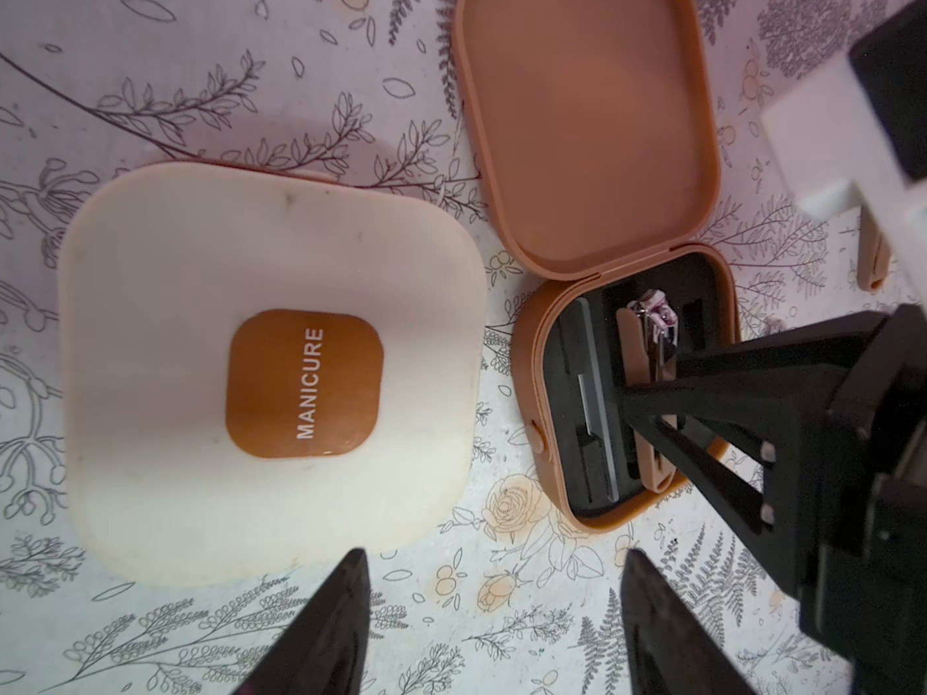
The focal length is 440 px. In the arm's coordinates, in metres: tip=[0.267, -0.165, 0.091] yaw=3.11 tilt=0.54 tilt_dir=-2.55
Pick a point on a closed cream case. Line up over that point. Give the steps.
Closed cream case: at (269, 377)
Where the gripper would land: (431, 456)
Gap right in the image ≈ -0.044 m
Gap up in the image ≈ 0.031 m
Image right, in the arm's axes = (cos(yaw), sin(yaw)) = (cos(3.11), sin(3.11)) = (-1.000, 0.032)
Image up, in the arm's axes = (-sin(yaw), cos(yaw)) = (-0.032, -1.000)
Move = gap right · image right + gap up · image up = -0.044 · (-1.000, 0.032) + 0.031 · (-0.032, -1.000) = (0.043, -0.032) m
Goal = tip + move = (0.267, -0.165) + (0.043, -0.032) = (0.310, -0.197) m
Length of the move = √(0.043² + (-0.032)²) = 0.054 m
Already lined up (within 0.02 m)? 0.054 ≥ 0.02, so no
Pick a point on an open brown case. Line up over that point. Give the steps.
Open brown case: at (569, 425)
Where the gripper would land: (431, 456)
Gap right in the image ≈ 0.058 m
Gap up in the image ≈ -0.005 m (measured parallel to the ground, though from here the point appears above the landing spot)
Image right, in the arm's axes = (cos(yaw), sin(yaw)) = (cos(3.11), sin(3.11)) = (-1.000, 0.032)
Image up, in the arm's axes = (-sin(yaw), cos(yaw)) = (-0.032, -1.000)
Move = gap right · image right + gap up · image up = 0.058 · (-1.000, 0.032) + (-0.005) · (-0.032, -1.000) = (-0.058, 0.007) m
Goal = tip + move = (0.267, -0.165) + (-0.058, 0.007) = (0.209, -0.158) m
Length of the move = √((-0.058)² + 0.007²) = 0.058 m
Already lined up (within 0.02 m)? 0.058 ≥ 0.02, so no
